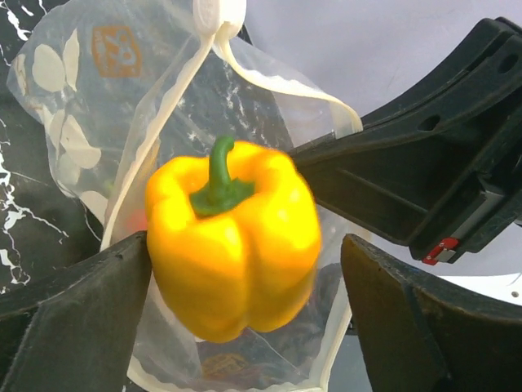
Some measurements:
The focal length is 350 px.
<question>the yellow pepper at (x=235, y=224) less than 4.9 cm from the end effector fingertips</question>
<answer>yes</answer>
